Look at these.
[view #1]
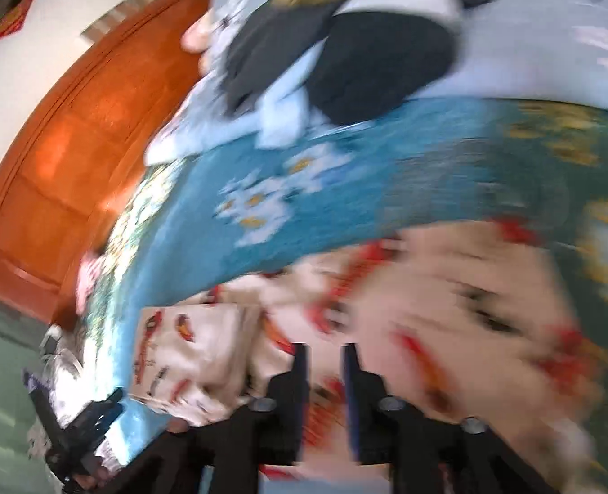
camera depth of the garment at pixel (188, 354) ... 257mm
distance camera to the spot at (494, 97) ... 206mm
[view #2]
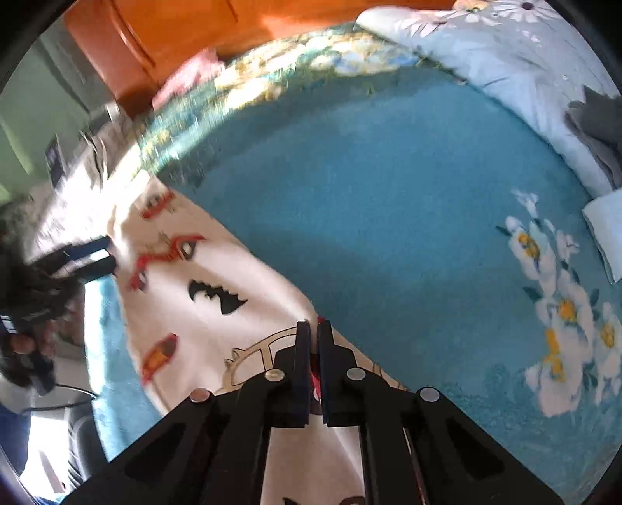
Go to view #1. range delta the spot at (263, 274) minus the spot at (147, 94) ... -616mm
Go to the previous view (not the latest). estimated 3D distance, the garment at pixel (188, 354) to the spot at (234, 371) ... 73mm
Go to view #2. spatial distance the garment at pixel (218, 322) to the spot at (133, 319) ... 96mm
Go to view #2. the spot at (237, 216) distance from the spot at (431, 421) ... 195mm
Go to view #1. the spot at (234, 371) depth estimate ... 217mm
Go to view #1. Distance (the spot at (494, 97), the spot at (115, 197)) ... 1122mm
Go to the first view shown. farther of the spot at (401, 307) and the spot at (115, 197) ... The spot at (115, 197)
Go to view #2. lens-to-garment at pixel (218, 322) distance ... 138mm
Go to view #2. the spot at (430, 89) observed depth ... 219mm
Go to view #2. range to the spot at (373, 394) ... 65mm
